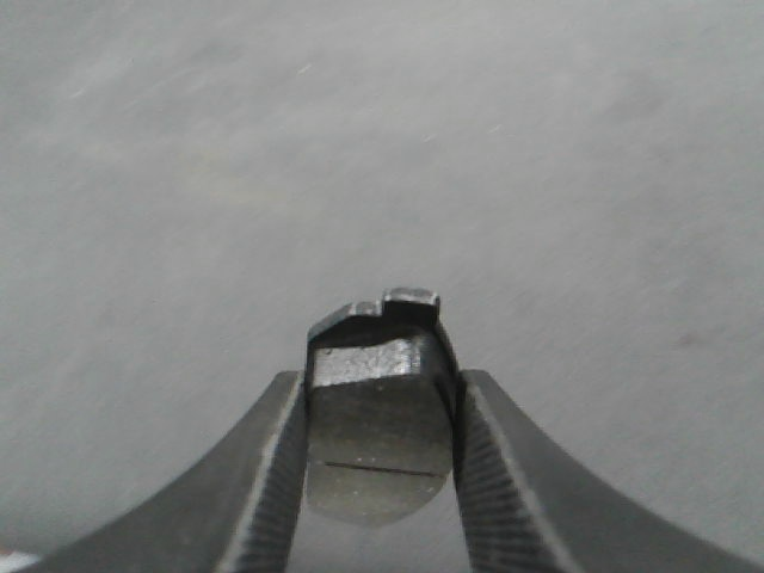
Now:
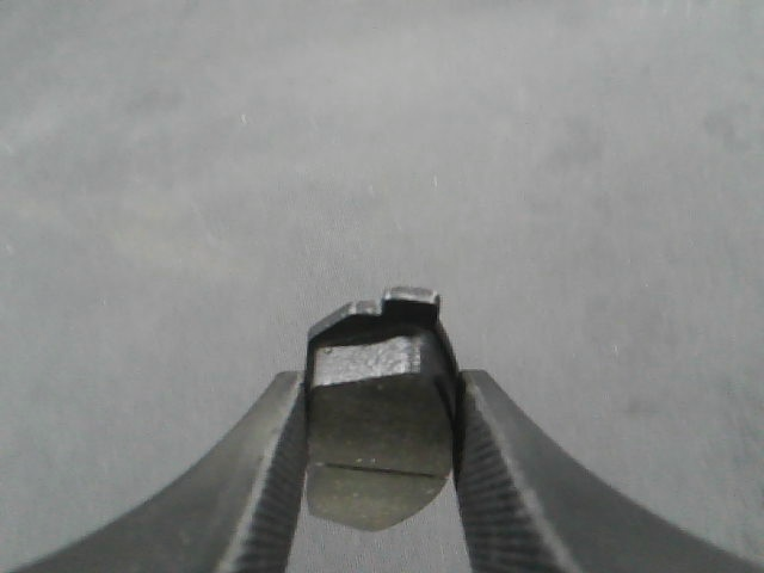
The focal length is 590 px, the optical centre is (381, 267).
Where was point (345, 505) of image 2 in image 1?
moved
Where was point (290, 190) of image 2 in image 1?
[349, 135]
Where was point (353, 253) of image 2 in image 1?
[411, 195]
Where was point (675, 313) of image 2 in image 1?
[732, 256]
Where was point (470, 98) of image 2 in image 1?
[530, 51]
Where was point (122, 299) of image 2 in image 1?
[187, 231]
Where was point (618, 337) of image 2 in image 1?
[674, 277]
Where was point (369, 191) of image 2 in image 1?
[427, 138]
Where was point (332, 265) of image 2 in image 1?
[390, 205]
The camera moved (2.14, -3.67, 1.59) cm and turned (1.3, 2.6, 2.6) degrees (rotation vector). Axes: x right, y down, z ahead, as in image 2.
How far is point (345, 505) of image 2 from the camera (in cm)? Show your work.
Match in image 1: it moved, so can't triangulate
Depth ≈ 13.1 cm
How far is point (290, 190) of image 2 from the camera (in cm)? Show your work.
Match in image 1: (349, 135)
Lens distortion: small
Without the rotation = (349, 135) rotated by (-1.3, -2.6, -2.6) degrees = (317, 151)
Disparity in y = 151 − 190 = -39 px
Pixels from centre = 151 − 267 = -116 px
Depth = (focal length × move down − pixels from centre × move ahead) ÷ disparity = (590 × (-3.67) − (-116) × 1.59) ÷ (-39) = (-2165.3 − (-184.44)) ÷ (-39) = -1980.86 ÷ (-39) = 50.8 cm
